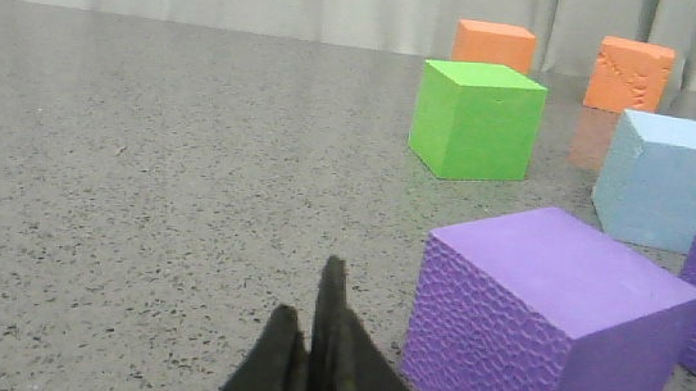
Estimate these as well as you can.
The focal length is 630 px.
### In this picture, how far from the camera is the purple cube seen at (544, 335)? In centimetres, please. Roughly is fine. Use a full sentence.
From where the picture was taken, the purple cube seen at (544, 335) is about 17 cm away.

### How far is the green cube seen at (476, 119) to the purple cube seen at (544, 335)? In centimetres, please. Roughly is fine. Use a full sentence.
In the real scene, the green cube seen at (476, 119) and the purple cube seen at (544, 335) are separated by 24 cm, point to point.

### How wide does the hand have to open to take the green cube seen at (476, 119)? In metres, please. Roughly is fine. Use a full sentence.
In reality, the green cube seen at (476, 119) is 0.08 m wide.

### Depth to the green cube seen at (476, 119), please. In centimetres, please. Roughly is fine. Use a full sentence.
The range from the camera to the green cube seen at (476, 119) is 39 cm.

